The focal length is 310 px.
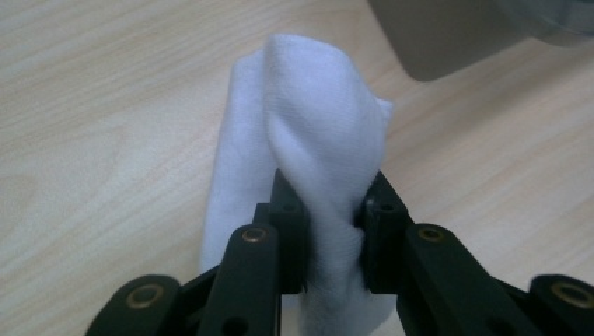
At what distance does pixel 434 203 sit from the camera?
0.154m

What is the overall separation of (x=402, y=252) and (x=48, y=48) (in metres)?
0.164

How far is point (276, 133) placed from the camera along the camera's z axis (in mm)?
87

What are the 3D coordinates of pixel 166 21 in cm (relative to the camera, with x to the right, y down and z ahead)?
(-6.0, -6.7, 13.8)

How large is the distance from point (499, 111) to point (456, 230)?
6.7cm

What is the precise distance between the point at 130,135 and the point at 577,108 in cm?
23.2

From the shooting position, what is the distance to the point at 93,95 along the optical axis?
133 mm

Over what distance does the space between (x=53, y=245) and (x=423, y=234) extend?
14.9cm

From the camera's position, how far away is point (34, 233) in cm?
13.0

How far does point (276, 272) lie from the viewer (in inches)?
2.36

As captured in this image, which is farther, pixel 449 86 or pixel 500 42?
pixel 449 86

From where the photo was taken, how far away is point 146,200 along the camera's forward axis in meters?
0.136

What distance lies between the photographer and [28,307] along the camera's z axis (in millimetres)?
129

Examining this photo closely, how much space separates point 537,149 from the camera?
0.163 metres

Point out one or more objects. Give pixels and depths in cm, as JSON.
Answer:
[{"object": "rolled sock", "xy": [308, 154], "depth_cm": 8.6}]

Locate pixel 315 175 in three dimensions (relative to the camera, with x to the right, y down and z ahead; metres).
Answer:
(0.005, 0.002, 0.085)

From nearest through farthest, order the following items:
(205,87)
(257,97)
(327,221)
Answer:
(327,221), (257,97), (205,87)

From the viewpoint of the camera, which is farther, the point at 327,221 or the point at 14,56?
the point at 14,56
